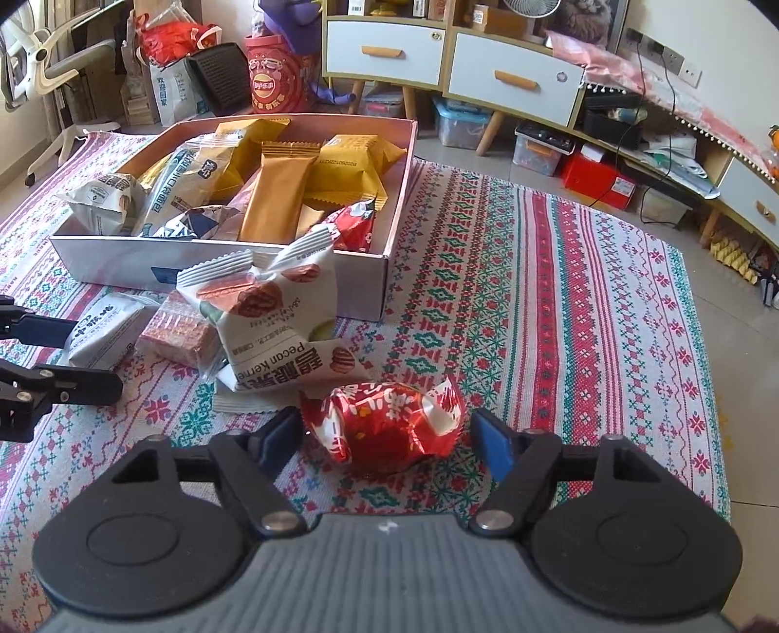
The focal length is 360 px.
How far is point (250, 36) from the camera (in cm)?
94.1
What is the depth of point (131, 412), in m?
0.15
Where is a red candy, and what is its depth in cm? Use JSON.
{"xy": [385, 429], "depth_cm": 13.1}
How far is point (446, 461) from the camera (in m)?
0.15
